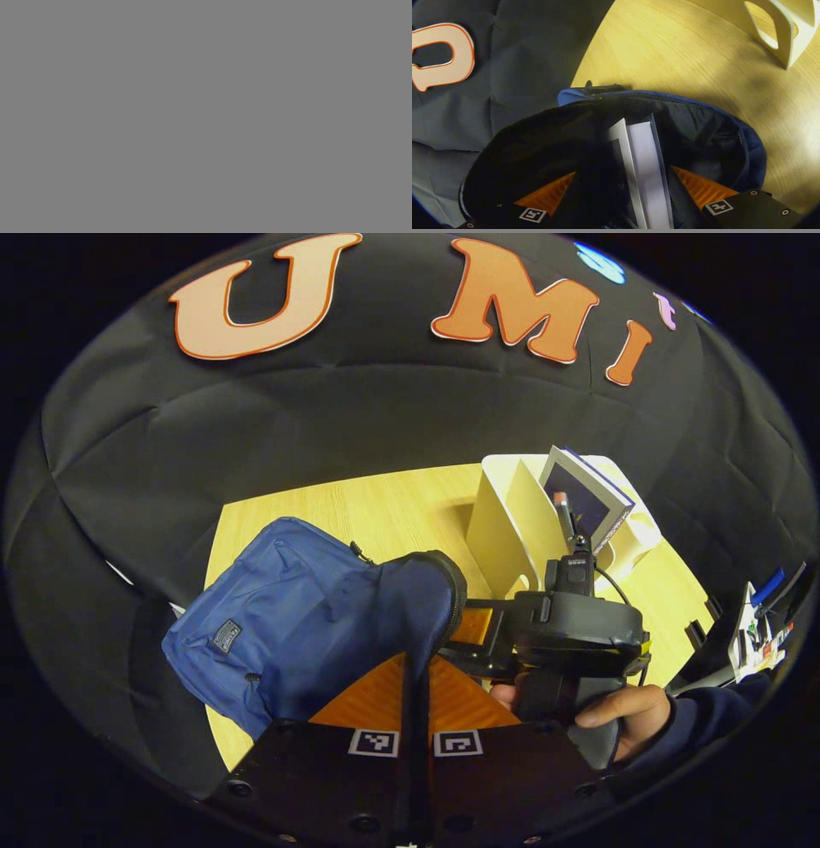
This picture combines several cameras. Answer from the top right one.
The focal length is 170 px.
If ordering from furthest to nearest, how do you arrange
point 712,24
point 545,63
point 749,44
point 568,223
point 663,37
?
1. point 545,63
2. point 663,37
3. point 712,24
4. point 749,44
5. point 568,223

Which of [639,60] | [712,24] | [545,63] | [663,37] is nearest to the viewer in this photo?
[712,24]

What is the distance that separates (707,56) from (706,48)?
0.01m

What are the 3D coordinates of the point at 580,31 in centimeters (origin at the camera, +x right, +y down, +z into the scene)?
(-11.2, -29.2, 43.9)

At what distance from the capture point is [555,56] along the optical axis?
1.557ft

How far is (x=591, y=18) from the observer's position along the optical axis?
40.9 cm

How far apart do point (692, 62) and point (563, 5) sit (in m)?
0.38

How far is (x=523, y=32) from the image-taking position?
1.114 ft

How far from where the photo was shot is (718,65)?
17.6cm

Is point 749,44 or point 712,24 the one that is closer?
point 749,44

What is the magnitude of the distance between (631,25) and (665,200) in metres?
0.37

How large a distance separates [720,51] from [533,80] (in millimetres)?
557

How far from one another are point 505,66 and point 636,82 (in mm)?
419

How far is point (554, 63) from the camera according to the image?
1.641 feet

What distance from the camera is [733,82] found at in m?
0.16

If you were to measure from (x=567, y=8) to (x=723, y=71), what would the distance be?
42.1 centimetres

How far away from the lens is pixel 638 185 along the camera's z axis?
12.3 centimetres

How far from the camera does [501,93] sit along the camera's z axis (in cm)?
48.8

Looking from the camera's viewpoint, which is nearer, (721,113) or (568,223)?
(568,223)

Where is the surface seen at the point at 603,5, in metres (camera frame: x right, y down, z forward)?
(-0.038, -0.366, 0.383)

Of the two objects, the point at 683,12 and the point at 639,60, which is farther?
the point at 639,60

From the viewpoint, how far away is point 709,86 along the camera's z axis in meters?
0.19

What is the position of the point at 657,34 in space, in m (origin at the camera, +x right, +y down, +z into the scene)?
(0.077, -0.166, 0.259)
